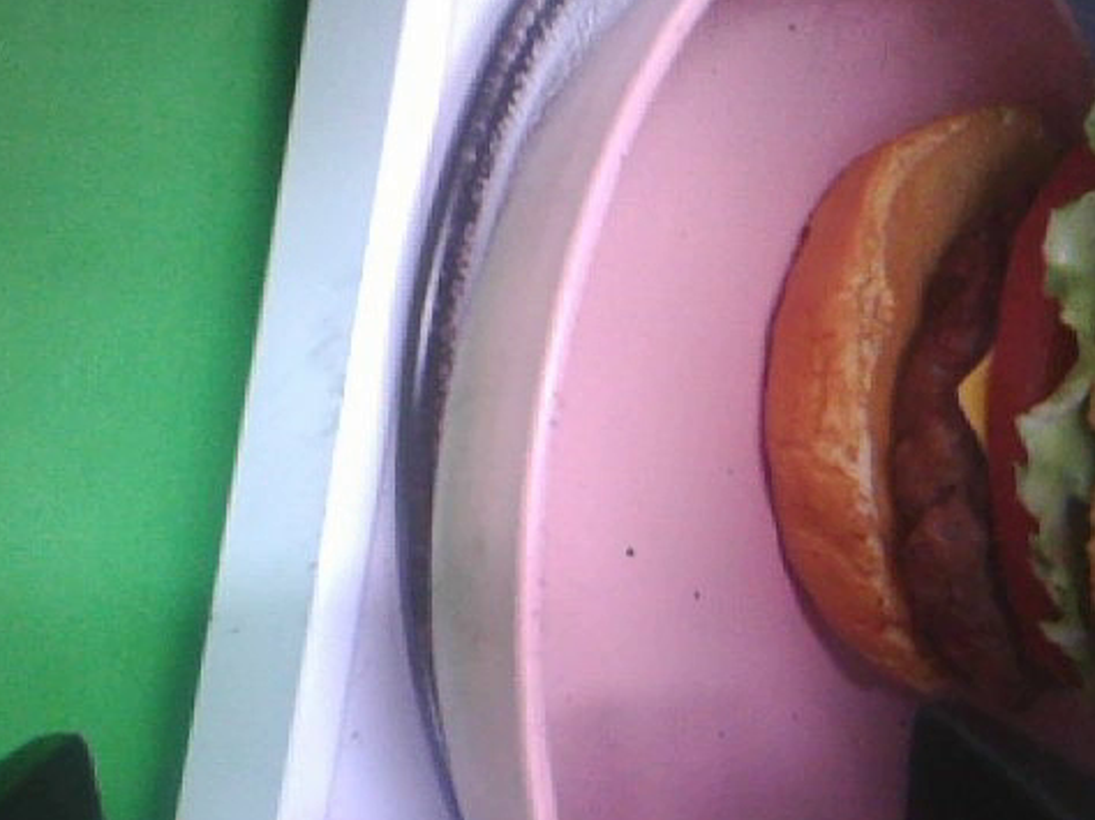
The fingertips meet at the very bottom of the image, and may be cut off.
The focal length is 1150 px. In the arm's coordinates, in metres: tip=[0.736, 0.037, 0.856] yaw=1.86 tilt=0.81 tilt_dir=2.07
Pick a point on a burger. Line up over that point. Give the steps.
Burger: pixel (994, 400)
Spot straight below the gripper: (90, 620)
Offset right in the picture ≈ 0.101 m
Offset up in the picture ≈ 0.035 m
Picture right, in the arm's axes = (cos(yaw), sin(yaw)) = (cos(1.86), sin(1.86)) = (-0.285, 0.958)
Picture up, in the arm's axes = (-sin(yaw), cos(yaw)) = (-0.958, -0.285)
Move = offset right × picture right + offset up × picture up = 0.101 × (-0.285, 0.958) + 0.035 × (-0.958, -0.285) = (-0.062, 0.087) m
Goal = tip + move = (0.736, 0.037) + (-0.062, 0.087) = (0.674, 0.124) m
Distance to move = √((-0.062)² + 0.087²) = 0.107 m
Lined up already (within 0.02 m)? 0.107 ≥ 0.02, so no
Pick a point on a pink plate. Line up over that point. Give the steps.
Pink plate: pixel (678, 770)
Spot straight below the gripper: (90, 620)
Offset right in the picture ≈ 0.081 m
Offset up in the picture ≈ -0.033 m
Picture right, in the arm's axes = (cos(yaw), sin(yaw)) = (cos(1.86), sin(1.86)) = (-0.285, 0.958)
Picture up, in the arm's axes = (-sin(yaw), cos(yaw)) = (-0.958, -0.285)
Move = offset right × picture right + offset up × picture up = 0.081 × (-0.285, 0.958) + (-0.033) × (-0.958, -0.285) = (0.009, 0.087) m
Goal = tip + move = (0.736, 0.037) + (0.009, 0.087) = (0.745, 0.124) m
Distance to move = √(0.009² + 0.087²) = 0.087 m
Lined up already (within 0.02 m)? 0.087 ≥ 0.02, so no
